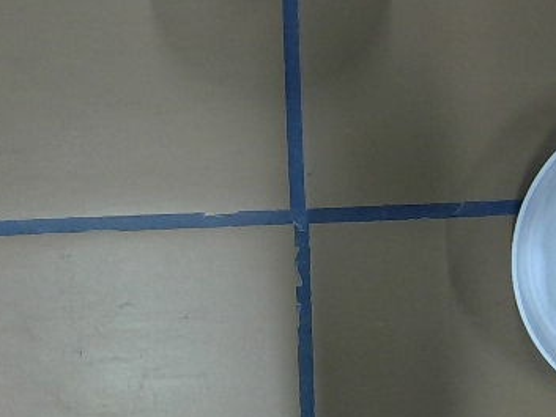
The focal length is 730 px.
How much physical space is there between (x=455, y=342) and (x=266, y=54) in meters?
0.228

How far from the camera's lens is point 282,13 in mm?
476

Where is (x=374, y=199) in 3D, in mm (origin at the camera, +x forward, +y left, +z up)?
(485, -63, 6)

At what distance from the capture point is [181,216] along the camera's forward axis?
0.483 metres

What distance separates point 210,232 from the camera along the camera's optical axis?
0.484 meters

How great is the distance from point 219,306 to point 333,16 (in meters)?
0.204

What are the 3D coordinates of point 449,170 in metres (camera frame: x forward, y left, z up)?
(0.485, -0.112, 0.025)

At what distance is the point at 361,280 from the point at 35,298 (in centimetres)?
21.9

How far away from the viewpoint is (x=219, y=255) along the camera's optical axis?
485mm

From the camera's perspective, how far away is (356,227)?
0.486 m

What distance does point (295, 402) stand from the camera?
1.615 feet

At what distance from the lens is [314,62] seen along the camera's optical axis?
47.8 cm

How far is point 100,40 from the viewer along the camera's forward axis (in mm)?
475

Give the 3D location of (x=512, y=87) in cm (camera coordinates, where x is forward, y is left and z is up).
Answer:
(48.2, -15.1, 7.8)

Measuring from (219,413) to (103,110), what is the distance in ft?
0.714

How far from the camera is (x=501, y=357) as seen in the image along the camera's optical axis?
493 millimetres

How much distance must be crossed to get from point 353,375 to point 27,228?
0.240m

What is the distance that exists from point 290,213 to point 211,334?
9.7 cm
